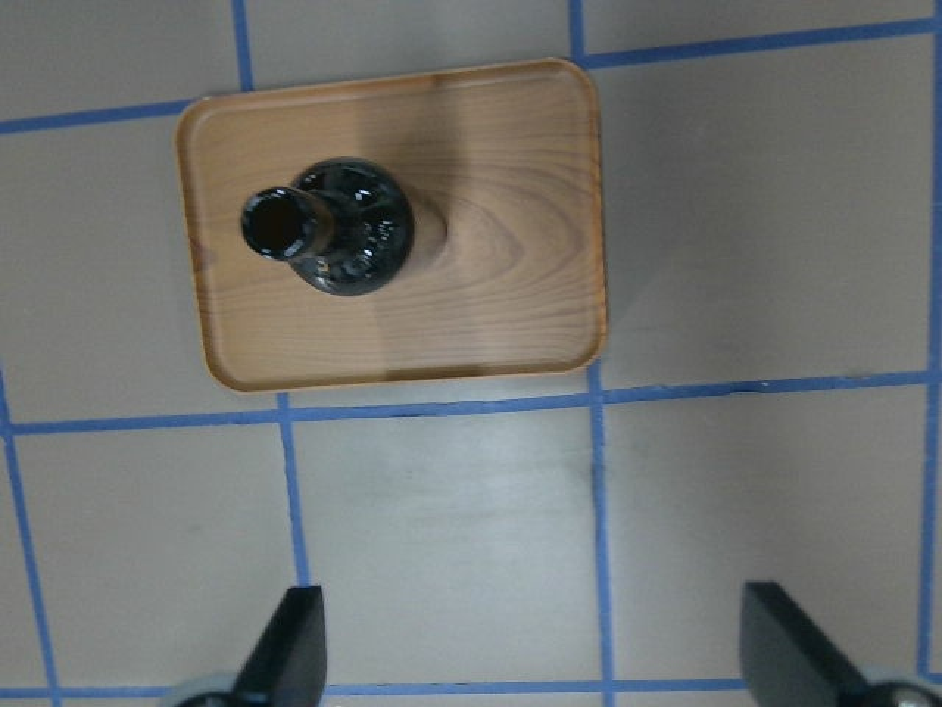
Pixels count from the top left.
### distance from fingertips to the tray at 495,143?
39.6 cm

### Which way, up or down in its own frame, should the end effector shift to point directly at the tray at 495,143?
up

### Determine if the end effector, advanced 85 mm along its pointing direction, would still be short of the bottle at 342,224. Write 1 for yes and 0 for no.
1

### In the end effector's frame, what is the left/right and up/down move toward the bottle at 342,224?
8.1 cm to the left / 10.4 cm up

